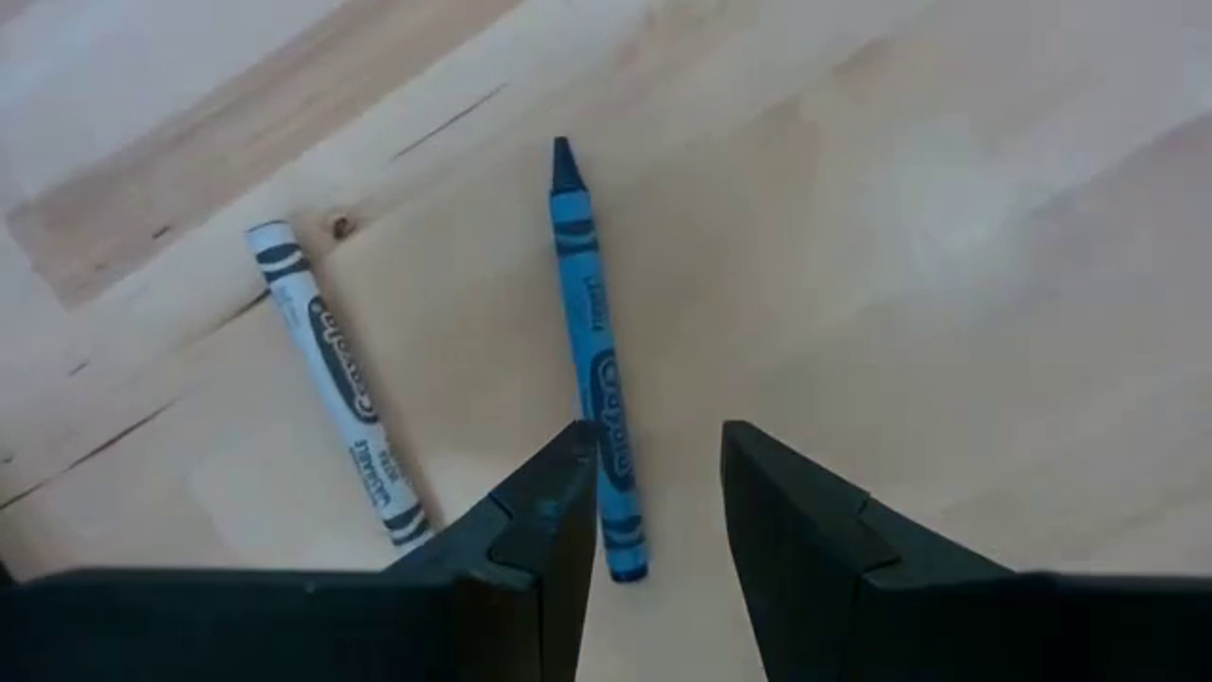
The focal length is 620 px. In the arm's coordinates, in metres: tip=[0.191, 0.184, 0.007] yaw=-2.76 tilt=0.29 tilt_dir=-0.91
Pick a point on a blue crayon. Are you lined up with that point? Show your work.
Blue crayon: pixel (588, 311)
Going straight down, the gripper lands at: (666, 434)
Error right in the image ≈ -0.015 m
Error up in the image ≈ 0.025 m
Image right, in the arm's axes = (cos(yaw), sin(yaw)) = (cos(-2.76), sin(-2.76)) = (-0.928, -0.372)
Image up, in the arm's axes = (-sin(yaw), cos(yaw)) = (0.372, -0.928)
Move = error right * image right + error up * image up = -0.015 * (-0.928, -0.372) + 0.025 * (0.372, -0.928) = (0.023, -0.018) m
Target = tip + move = (0.191, 0.184) + (0.023, -0.018) = (0.214, 0.166) m
Length of the move = sqrt(0.023^2 + (-0.018)^2) = 0.029 m
Lined up (within 0.02 m)? 0.029 >= 0.02, so no
